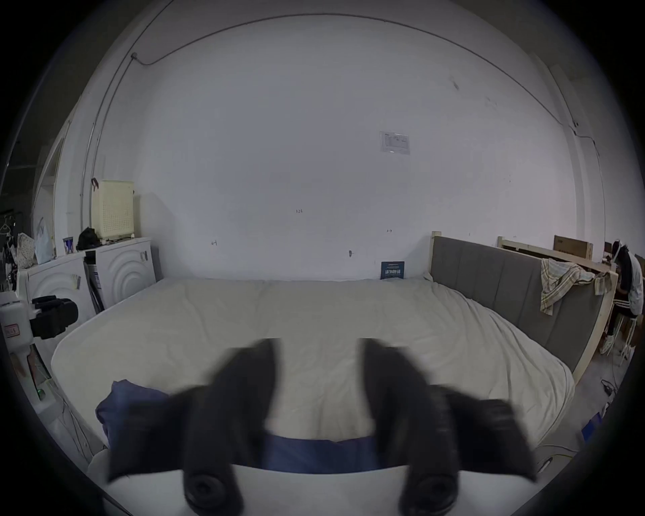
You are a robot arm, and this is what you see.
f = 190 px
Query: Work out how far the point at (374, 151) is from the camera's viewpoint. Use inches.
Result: 45.2 inches.
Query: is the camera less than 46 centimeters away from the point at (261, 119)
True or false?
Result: False.
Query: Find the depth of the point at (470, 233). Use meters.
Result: 1.256 meters.
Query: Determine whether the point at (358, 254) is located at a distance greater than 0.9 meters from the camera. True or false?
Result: True.
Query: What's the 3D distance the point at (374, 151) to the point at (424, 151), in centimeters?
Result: 40.0 centimeters.
